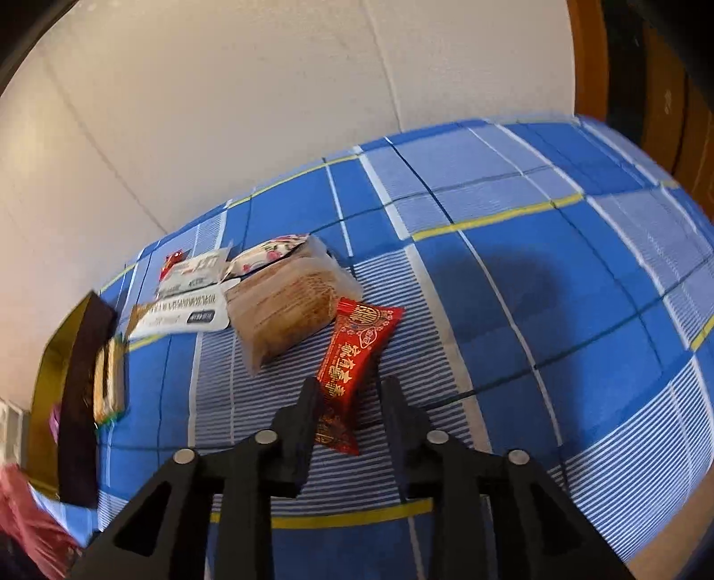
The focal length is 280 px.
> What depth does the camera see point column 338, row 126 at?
roughly 29.9 cm
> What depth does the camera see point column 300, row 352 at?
roughly 16.1 cm
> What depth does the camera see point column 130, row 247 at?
roughly 35.2 cm
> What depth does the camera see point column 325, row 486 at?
roughly 11.5 cm
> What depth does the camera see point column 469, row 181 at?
roughly 20.0 cm
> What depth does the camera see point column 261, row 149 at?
roughly 30.2 cm
